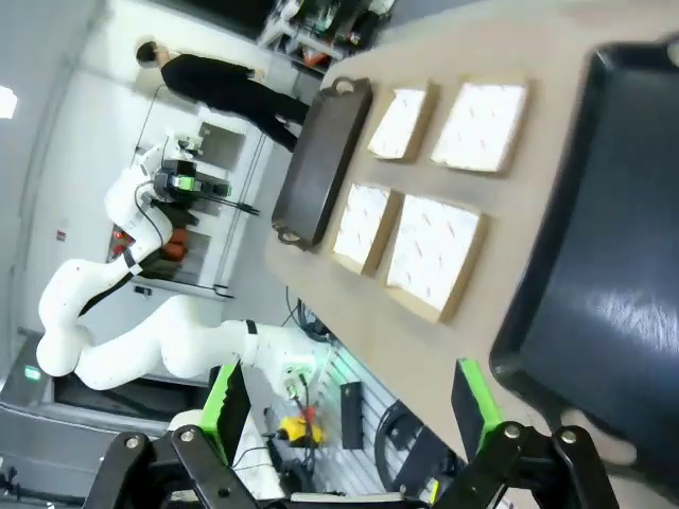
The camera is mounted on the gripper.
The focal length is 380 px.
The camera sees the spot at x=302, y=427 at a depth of 0.9 metres.
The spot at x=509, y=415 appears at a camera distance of 0.4 metres.
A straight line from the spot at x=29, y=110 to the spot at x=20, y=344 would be 2.5 metres long.
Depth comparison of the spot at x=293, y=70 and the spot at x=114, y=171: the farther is the spot at x=293, y=70.
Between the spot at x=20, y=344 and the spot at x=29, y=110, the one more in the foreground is the spot at x=29, y=110.
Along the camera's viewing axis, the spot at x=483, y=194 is 0.5 metres out.
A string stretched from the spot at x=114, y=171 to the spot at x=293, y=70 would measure 2.3 metres.
